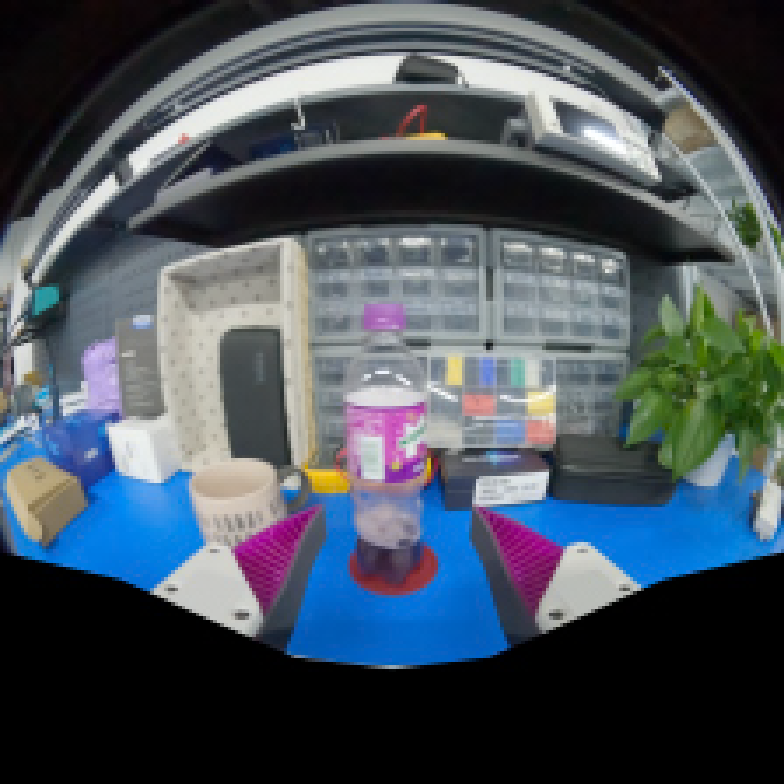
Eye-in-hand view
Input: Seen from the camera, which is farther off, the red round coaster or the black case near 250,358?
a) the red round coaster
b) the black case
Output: b) the black case
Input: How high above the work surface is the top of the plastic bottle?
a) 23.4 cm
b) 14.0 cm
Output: a) 23.4 cm
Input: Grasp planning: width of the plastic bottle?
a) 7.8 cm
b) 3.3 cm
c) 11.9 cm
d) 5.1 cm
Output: d) 5.1 cm
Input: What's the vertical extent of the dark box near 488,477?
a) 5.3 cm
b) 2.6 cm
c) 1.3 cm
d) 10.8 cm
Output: a) 5.3 cm
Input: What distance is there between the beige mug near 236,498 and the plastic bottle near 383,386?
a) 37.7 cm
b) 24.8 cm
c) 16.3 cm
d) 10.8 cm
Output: c) 16.3 cm
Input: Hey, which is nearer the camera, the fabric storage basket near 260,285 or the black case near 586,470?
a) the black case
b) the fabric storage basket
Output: a) the black case
